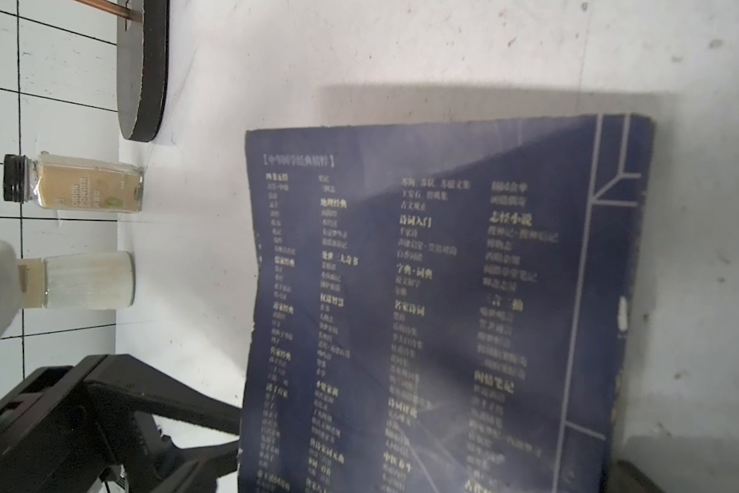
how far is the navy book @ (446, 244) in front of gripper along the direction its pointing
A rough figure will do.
Close to 3 cm.
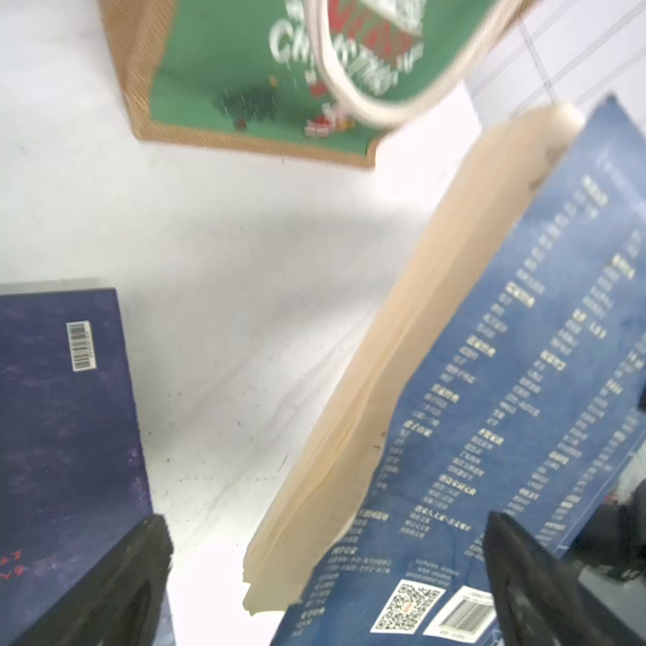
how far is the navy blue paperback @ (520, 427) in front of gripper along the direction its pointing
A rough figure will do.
Close to 3 cm.
